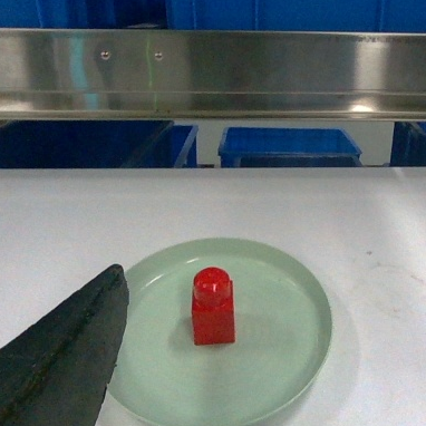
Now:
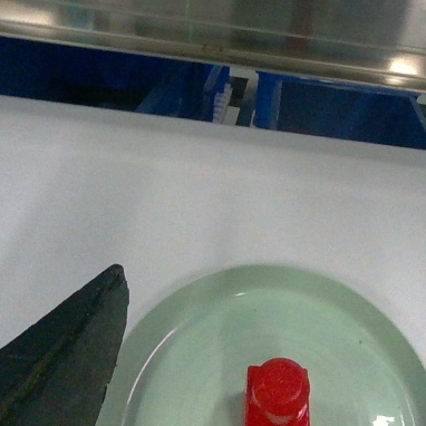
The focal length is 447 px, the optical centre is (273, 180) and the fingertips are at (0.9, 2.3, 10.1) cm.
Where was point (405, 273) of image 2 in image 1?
[315, 239]
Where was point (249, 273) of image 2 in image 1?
[198, 246]
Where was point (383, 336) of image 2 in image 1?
[293, 272]
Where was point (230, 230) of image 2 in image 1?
[188, 228]
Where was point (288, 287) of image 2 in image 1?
[226, 252]
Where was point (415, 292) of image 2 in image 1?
[321, 249]
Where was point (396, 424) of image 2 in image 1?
[302, 321]
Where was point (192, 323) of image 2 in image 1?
[157, 282]
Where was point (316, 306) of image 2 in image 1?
[246, 262]
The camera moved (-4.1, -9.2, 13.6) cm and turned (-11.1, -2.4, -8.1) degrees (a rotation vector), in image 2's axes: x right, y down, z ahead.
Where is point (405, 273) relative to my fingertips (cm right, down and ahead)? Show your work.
Same point in image 1: (315, 239)
Lens distortion: small
With the camera's turn undone = (315, 239) rotated by (11.1, 2.4, 8.1) degrees = (331, 159)
Disparity in y = 159 - 273 = -114 px
Pixels from centre = 159 - 180 = -21 px
Depth = (focal length · move down - pixels from centre · move ahead) / disparity = (447 · (-9.2) - (-21) · 13.6) / (-114) = (-4112.4 - (-285.6)) / (-114) = -3826.8 / (-114) = 33.6 cm
Right of the camera = (x - centre x) · depth / focal length = (405 - 273) · 33.6 / 447 = 9.9 cm
Down from the camera = (y - centre y) · depth / focal length = (273 - 180) · 33.6 / 447 = 7.0 cm
Offset = (right, down, depth) - fingertips = (9.9, 7.0, 33.6) - (0.9, 2.3, 10.1) = (9.0, 4.7, 23.5) cm
Would the fingertips close on that exact spot? no
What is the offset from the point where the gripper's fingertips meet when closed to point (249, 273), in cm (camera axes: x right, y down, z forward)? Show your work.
Same point in image 1: (198, 246)
Lens distortion: small
With the camera's turn undone = (198, 246) rotated by (11.1, 2.4, 8.1) degrees = (215, 149)
Disparity in y = 149 - 273 = -124 px
Pixels from centre = 149 - 180 = -31 px
Depth = (focal length · move down - pixels from centre · move ahead) / disparity = (447 · (-9.2) - (-31) · 13.6) / (-124) = (-4112.4 - (-421.6)) / (-124) = -3690.8 / (-124) = 29.8 cm
Right of the camera = (x - centre x) · depth / focal length = (249 - 273) · 29.8 / 447 = -1.6 cm
Down from the camera = (y - centre y) · depth / focal length = (273 - 180) · 29.8 / 447 = 6.2 cm
Offset = (right, down, depth) - fingertips = (-1.6, 6.2, 29.8) - (0.9, 2.3, 10.1) = (-2.5, 3.9, 19.7) cm
Would the fingertips close on that exact spot? no
